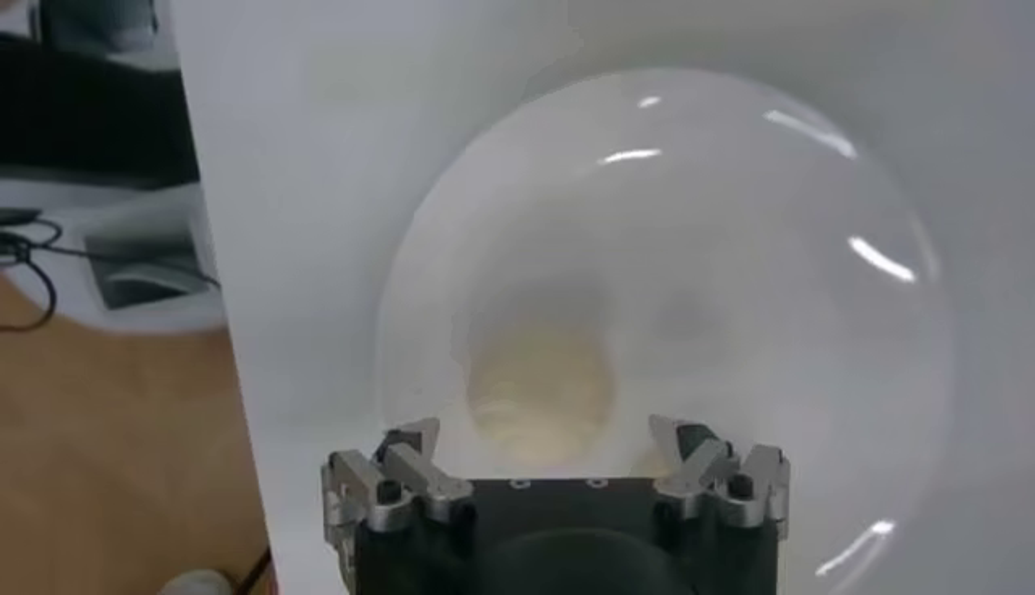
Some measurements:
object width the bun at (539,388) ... 8 centimetres.
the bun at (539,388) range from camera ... 31 centimetres.
